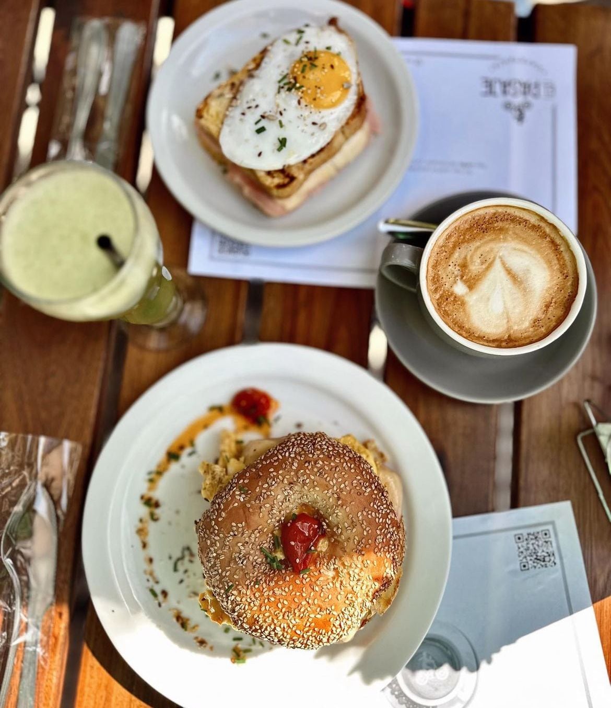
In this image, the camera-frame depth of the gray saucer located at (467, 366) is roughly 60.0 centimeters.
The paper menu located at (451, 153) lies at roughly 65.1 centimeters from the camera.
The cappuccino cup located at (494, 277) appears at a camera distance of 55.3 centimeters.
